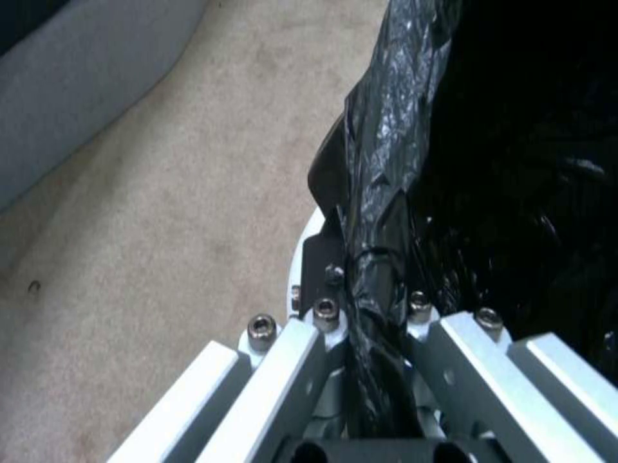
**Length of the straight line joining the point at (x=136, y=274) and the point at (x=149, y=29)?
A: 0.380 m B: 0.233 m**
A

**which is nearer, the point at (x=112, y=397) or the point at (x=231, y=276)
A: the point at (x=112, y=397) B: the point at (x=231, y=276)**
A

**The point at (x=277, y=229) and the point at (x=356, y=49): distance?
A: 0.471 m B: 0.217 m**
A

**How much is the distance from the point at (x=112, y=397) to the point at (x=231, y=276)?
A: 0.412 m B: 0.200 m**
B

